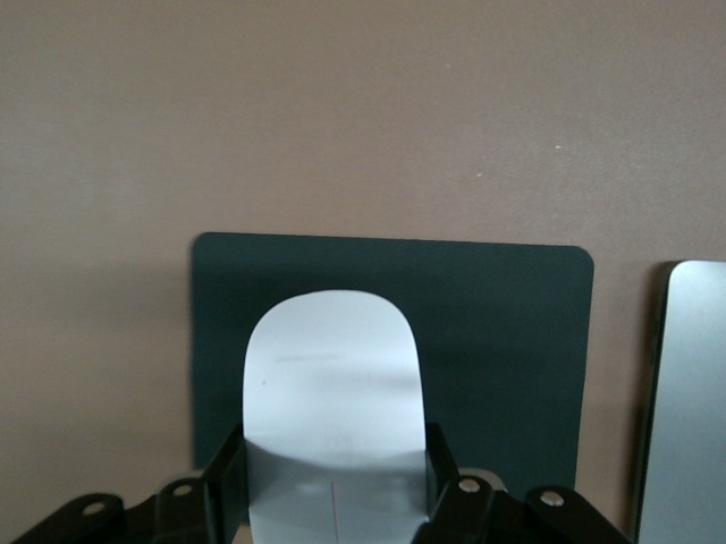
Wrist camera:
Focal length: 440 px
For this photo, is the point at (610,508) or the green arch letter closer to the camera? Can't see any green arch letter
What depth does the camera see the white mouse at, in millimeters? Number only. 150
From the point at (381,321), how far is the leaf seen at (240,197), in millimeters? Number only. Can't see any leaf
